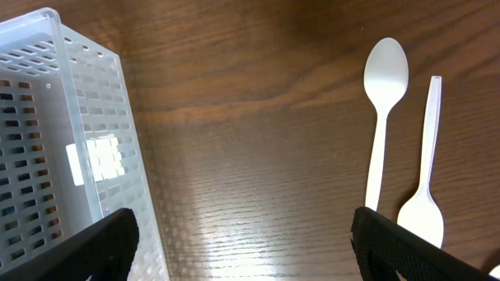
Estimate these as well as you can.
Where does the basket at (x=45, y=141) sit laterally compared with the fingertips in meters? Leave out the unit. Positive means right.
-0.211
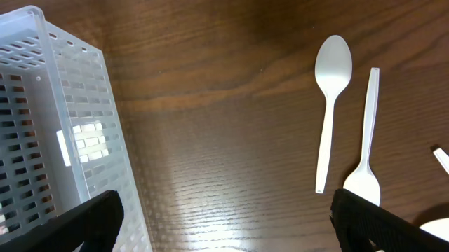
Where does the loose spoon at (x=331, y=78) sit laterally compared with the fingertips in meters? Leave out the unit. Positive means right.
0.113
